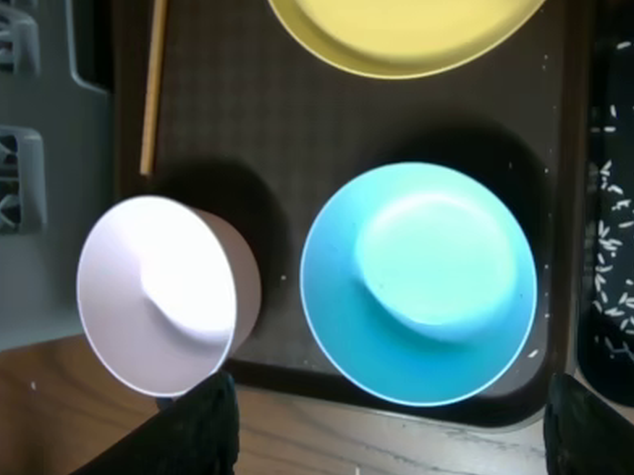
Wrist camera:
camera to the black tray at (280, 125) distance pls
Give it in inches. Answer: 12.9 inches or so.
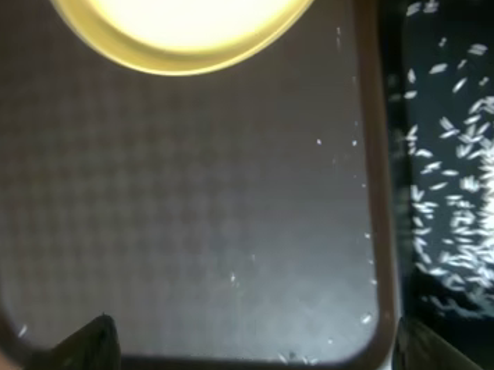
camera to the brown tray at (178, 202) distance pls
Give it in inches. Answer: 11.1 inches or so.
